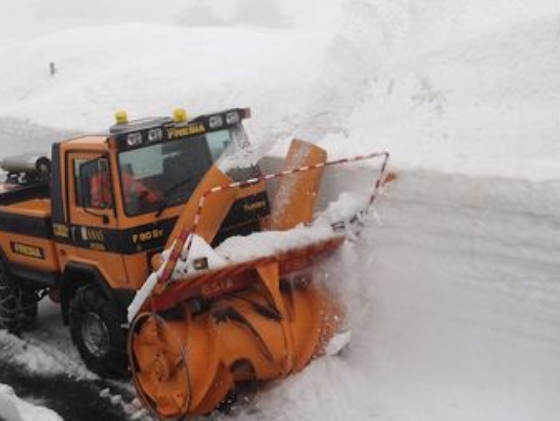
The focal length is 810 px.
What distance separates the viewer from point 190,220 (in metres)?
6.89

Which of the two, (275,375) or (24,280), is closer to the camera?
(275,375)

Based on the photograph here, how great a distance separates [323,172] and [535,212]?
2.26 meters

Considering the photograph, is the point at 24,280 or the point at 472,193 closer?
the point at 472,193

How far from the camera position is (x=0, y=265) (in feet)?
30.5

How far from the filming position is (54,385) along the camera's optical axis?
8076mm

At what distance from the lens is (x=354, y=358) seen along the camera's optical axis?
8.06m

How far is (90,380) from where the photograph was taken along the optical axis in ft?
26.7

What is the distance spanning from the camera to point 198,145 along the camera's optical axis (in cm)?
797

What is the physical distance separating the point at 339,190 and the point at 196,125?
1913 mm

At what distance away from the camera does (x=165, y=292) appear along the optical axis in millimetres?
6583

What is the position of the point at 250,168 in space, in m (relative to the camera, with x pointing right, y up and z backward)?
(-0.30, 0.42, -8.10)

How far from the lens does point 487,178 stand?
7467 mm

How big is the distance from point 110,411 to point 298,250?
2.28 meters

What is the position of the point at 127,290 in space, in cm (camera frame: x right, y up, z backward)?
(-141, -73, -740)

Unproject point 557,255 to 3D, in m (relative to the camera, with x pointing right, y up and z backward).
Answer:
(2.33, -0.37, -7.00)

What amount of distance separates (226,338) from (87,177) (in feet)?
6.84

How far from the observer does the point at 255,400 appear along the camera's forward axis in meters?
7.38

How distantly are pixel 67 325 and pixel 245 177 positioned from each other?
2.70 meters

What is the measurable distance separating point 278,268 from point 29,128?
9280 mm
